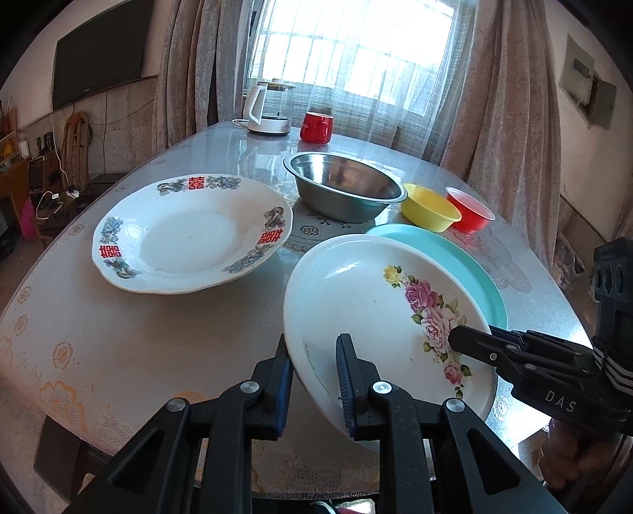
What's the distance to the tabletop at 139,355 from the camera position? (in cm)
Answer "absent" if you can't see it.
13cm
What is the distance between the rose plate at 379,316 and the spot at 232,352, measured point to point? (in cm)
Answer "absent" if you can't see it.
10cm
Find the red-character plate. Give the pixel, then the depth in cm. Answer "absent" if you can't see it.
190,233, 22cm
